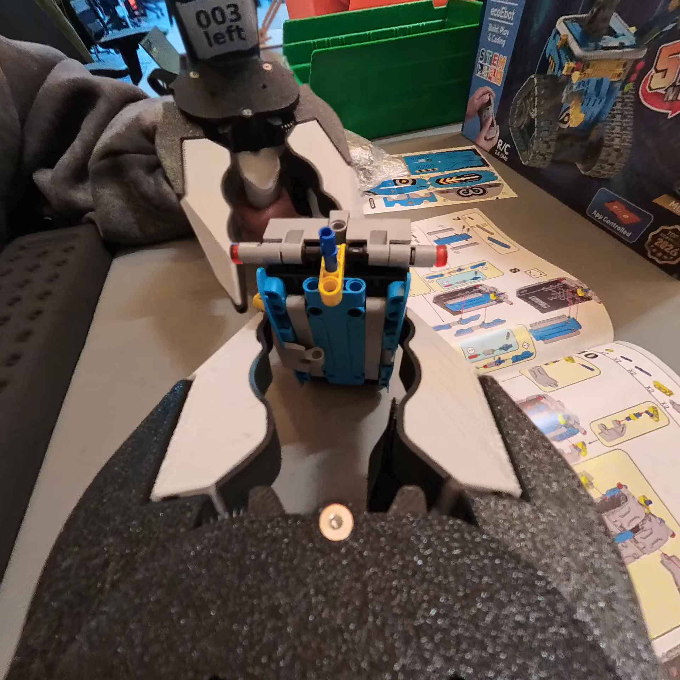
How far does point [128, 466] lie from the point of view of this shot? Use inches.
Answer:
I'd estimate 2.6 in.
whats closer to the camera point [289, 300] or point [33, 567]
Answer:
Going with point [289, 300].
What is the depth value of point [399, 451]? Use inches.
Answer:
It's roughly 2.9 in from the lens.
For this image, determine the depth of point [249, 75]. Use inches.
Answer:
The depth is 6.8 in.
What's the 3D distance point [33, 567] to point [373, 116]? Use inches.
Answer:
Somewhere around 20.8 in.
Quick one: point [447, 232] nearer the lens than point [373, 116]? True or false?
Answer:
true
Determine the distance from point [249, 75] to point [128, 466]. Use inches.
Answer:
Around 8.5 in.
